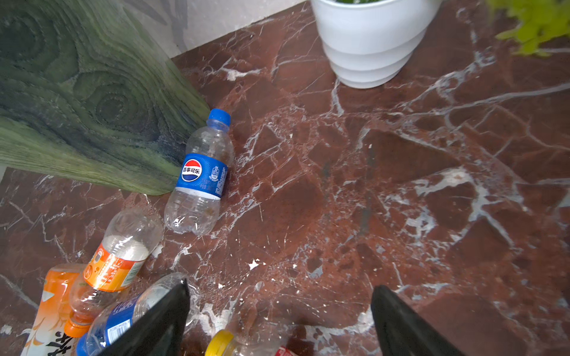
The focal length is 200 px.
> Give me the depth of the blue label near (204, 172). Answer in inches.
About 9.6 inches.
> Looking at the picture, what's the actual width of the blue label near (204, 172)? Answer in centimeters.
About 5.3 centimeters.
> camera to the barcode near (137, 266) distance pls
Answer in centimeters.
About 27.0 centimeters.
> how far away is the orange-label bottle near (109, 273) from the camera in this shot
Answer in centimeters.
About 24.8 centimeters.
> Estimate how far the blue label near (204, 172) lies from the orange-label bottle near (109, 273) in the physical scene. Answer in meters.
About 0.167 meters.
